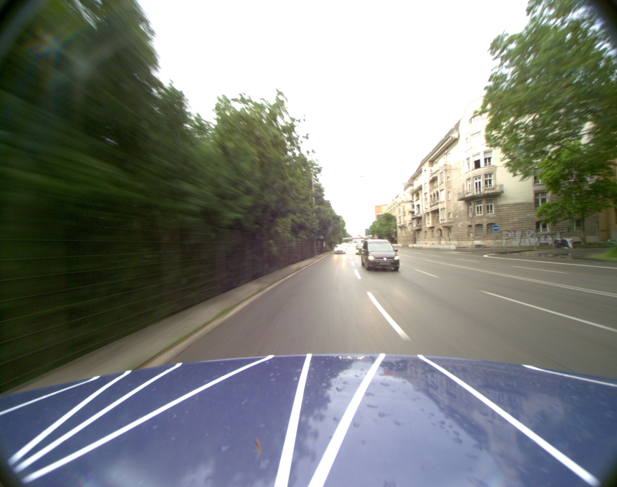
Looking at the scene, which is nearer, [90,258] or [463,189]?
[90,258]

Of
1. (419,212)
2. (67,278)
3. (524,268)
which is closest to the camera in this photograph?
(67,278)

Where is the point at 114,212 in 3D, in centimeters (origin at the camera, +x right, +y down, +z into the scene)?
(-270, -46, 300)

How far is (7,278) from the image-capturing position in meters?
2.33

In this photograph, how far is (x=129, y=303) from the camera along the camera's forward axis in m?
4.69

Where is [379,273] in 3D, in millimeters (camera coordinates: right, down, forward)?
(3893, 1537, 12117)

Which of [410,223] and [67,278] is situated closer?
[67,278]

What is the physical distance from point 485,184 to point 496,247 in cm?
904

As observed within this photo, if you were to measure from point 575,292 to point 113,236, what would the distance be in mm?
12306

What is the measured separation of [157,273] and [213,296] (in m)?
2.34

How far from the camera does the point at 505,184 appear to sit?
29970 mm

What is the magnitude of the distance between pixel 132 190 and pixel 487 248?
38481 mm

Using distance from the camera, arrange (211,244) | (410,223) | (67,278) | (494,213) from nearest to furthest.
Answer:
(67,278), (211,244), (494,213), (410,223)

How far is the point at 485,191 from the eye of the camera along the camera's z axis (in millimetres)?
30791

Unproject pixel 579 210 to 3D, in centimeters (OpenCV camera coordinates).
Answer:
(3470, -457, 2789)

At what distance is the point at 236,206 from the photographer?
6038 millimetres

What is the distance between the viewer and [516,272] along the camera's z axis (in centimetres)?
1114

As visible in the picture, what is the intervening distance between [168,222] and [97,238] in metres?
0.97

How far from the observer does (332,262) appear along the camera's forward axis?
19.6 metres

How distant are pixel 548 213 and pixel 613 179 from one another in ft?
21.1

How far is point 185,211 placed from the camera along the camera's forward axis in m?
3.76

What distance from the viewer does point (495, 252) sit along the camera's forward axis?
78.7 ft

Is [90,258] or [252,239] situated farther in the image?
[252,239]
